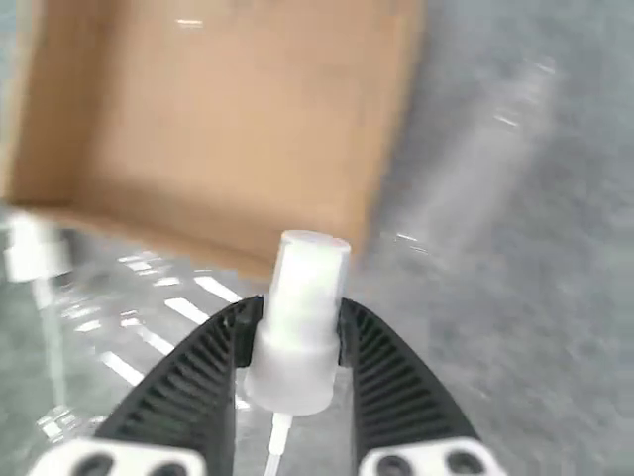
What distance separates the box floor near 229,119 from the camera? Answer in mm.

I'd say 246 mm.

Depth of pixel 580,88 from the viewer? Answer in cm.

Close to 24.1 cm.

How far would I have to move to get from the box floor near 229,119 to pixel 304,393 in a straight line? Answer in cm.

It comes to 17.0 cm.

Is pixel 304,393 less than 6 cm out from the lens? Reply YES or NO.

NO

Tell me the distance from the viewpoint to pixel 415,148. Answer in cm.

24.2 cm, roughly.

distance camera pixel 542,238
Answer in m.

About 0.245 m from the camera.

